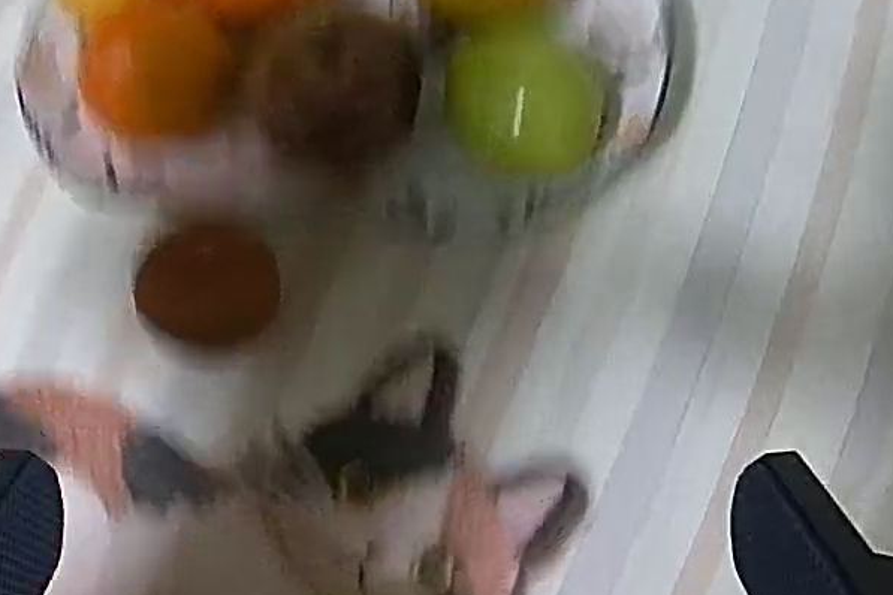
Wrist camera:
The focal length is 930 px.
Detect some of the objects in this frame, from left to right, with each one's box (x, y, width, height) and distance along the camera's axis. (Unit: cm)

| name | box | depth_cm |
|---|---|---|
| brown egg | [133, 221, 148, 130] | 31.6 |
| brown egg | [242, 4, 180, 169] | 31.4 |
| green apple | [444, 21, 165, 157] | 30.5 |

